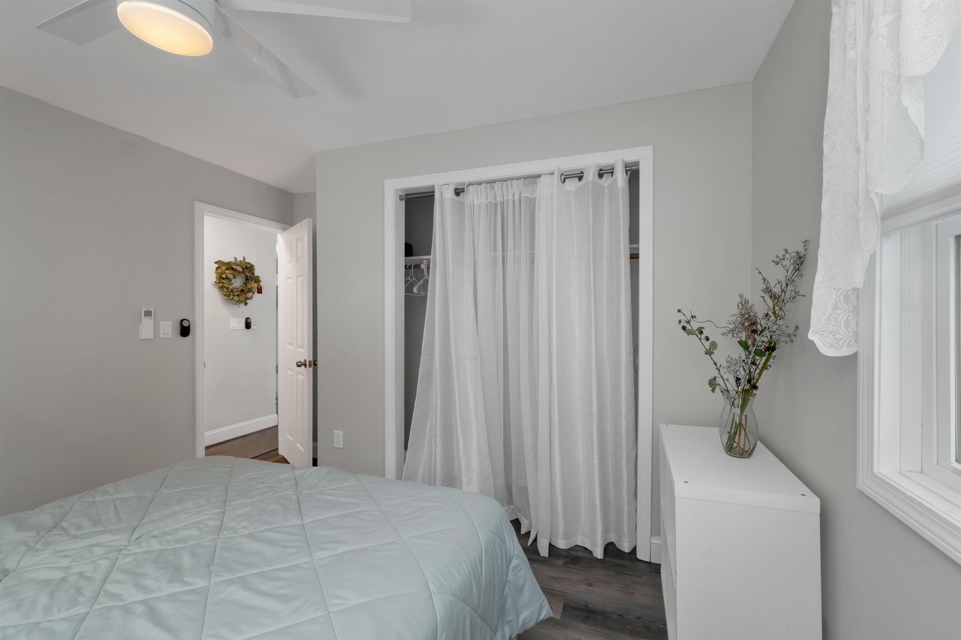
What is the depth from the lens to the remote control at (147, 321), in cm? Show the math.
Edges: (146, 308), (146, 339)
Physical size across the view ≈ 20.0 cm
Apparent size = 339 - 308 = 31 px
Focal length ≈ 370 px
Distance from the camera = focal length × physical size / apparent size = 370 × 20.0 / 31 = 238.7 cm
